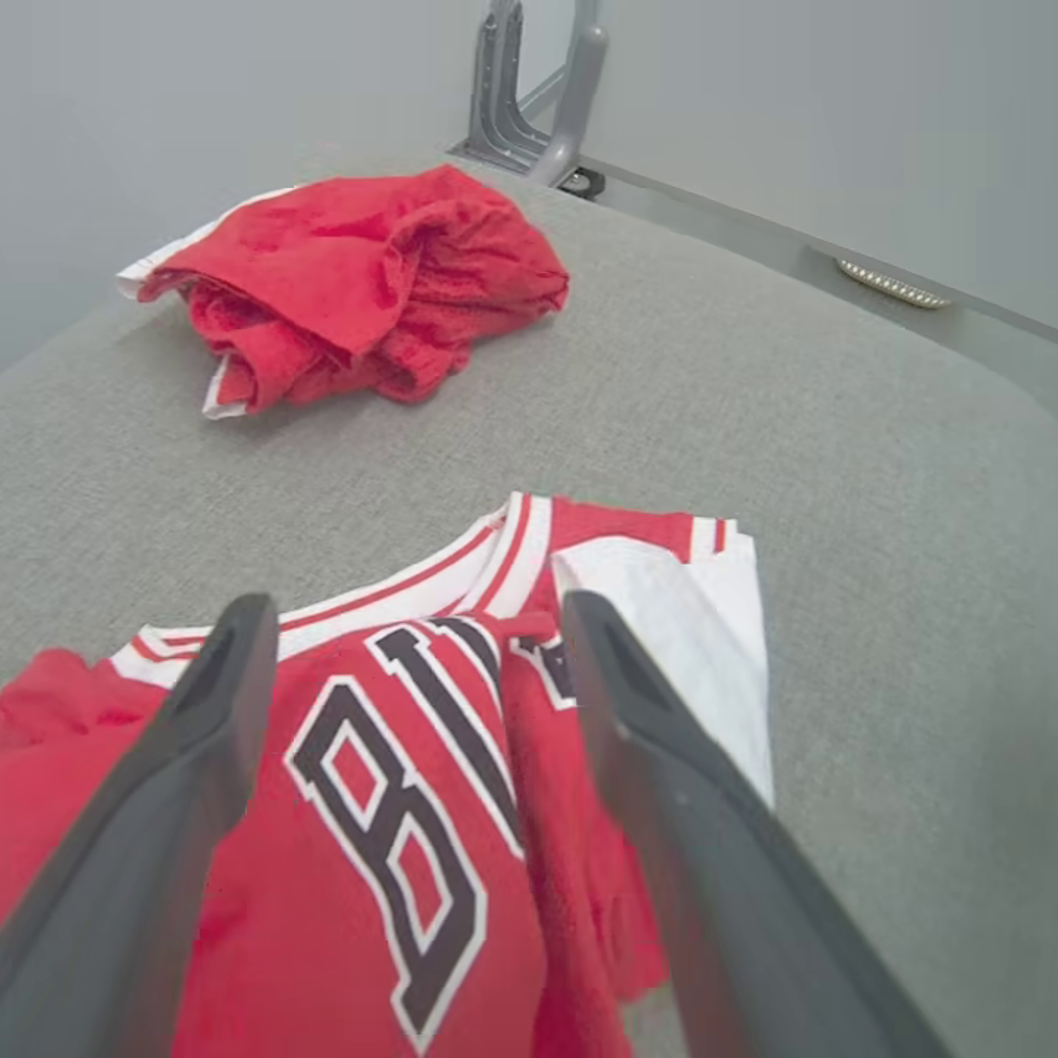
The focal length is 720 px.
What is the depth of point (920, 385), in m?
0.367
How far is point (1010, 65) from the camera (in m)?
0.654
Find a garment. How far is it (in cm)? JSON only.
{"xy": [347, 281], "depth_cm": 29.3}
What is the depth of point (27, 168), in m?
0.566
